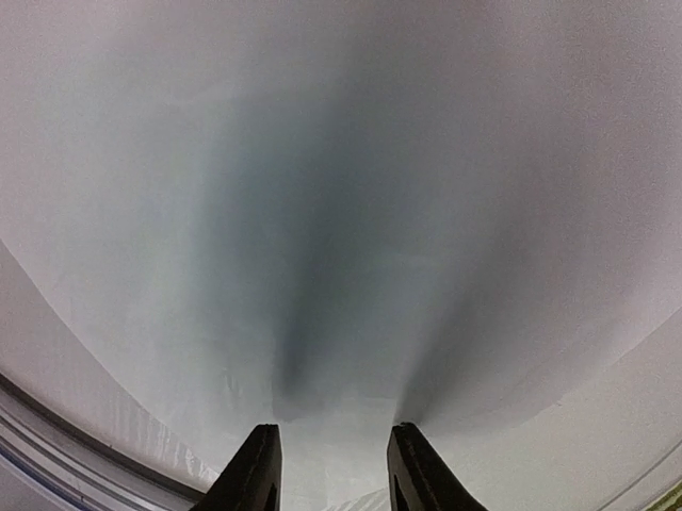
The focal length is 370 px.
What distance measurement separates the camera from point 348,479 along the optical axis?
123 mm

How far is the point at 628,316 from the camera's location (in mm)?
89

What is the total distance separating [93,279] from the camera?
3.95 inches

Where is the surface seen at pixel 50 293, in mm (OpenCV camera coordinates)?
(-102, 13, 105)

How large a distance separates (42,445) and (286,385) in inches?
5.93

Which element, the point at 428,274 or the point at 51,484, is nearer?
the point at 428,274

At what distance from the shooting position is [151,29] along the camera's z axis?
0.072m

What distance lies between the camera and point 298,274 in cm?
9.3

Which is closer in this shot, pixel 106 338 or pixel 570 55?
pixel 570 55

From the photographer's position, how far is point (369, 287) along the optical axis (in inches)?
3.65

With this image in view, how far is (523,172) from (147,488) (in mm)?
195

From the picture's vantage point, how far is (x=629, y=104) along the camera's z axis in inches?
2.67

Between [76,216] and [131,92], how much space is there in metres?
0.043

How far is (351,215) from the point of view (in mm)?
86

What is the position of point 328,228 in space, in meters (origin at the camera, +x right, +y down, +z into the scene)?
(-0.001, -0.007, 0.088)

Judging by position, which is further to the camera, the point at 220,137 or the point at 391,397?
the point at 391,397
